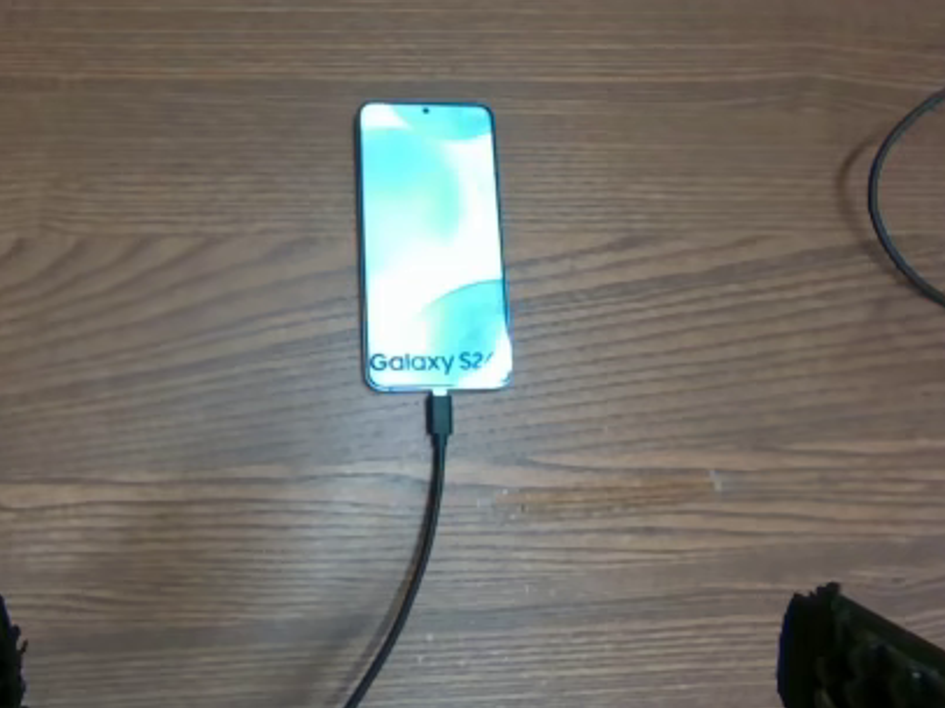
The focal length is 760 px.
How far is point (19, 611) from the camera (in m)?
0.343
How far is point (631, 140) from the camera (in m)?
0.434
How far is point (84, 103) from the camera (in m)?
0.398
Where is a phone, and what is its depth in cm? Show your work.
Position in the image: (438, 345)
Opposite edges: (429, 104), (438, 390)
Span in the image = √((438 − 429)² + (390 − 104)²) = 286 px
Real span ≈ 15.8 cm
Depth = focal length × real span / span in the image = 760 × 15.8 / 286 = 42.0 cm
